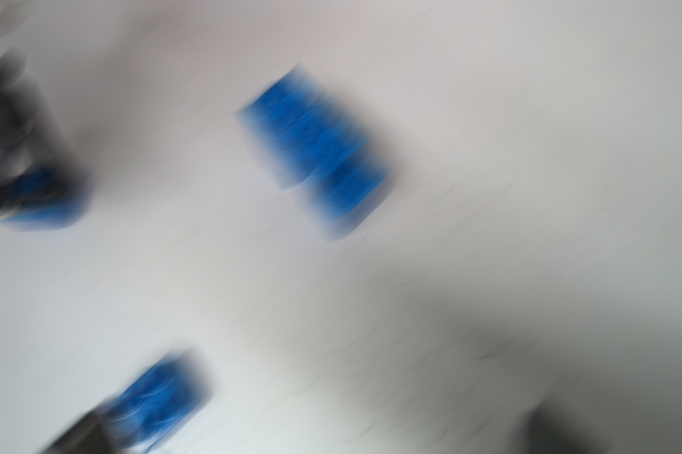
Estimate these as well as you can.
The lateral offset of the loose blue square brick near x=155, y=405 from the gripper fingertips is 9.0 cm left.
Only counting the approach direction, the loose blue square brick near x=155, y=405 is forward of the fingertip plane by 8.6 cm.
